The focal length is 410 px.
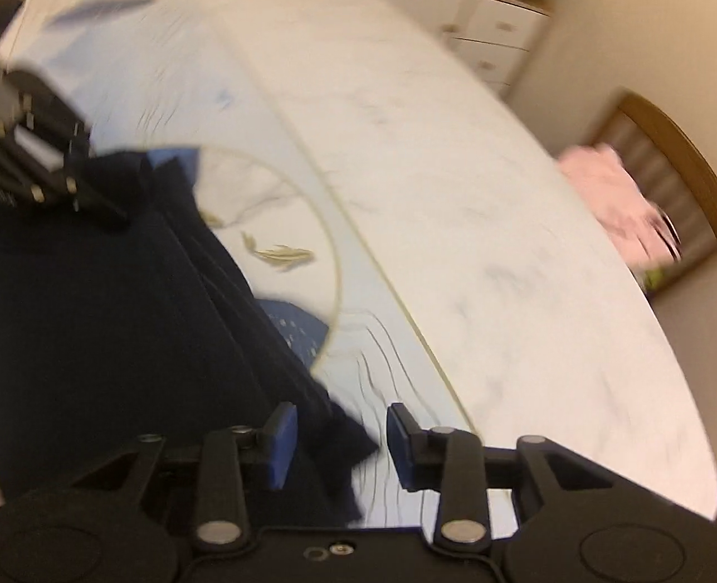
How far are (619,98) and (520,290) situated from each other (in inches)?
34.50

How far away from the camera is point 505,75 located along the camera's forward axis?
3.629 ft

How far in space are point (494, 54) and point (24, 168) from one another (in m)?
1.16

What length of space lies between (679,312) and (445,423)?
1.04 metres

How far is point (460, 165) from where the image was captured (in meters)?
0.41

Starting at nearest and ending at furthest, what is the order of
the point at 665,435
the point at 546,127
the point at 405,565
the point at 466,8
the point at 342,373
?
the point at 405,565 → the point at 342,373 → the point at 665,435 → the point at 466,8 → the point at 546,127

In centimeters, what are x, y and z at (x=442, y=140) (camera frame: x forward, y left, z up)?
(43.1, -9.1, 16.4)

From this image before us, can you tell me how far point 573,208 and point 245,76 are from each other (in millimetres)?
398

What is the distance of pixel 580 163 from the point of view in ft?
2.88

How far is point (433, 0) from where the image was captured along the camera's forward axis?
76.3cm

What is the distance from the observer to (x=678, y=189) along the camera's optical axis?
0.79 metres

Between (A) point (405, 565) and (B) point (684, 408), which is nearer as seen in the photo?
(A) point (405, 565)

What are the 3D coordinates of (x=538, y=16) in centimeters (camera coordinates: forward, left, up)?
(91.7, -50.6, 77.9)

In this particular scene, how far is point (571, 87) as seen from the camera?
0.99 meters

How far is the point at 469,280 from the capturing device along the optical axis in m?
0.34

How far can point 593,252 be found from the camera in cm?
41.3

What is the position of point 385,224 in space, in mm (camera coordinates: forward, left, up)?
(348, -22, 55)

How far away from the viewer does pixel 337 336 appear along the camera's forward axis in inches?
11.33

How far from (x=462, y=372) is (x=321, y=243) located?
14.3cm

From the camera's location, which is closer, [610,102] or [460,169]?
[460,169]

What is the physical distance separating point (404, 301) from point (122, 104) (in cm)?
34.2

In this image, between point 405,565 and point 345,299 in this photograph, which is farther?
point 345,299

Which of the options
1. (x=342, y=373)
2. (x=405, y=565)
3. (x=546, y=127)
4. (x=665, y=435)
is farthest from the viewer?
(x=546, y=127)
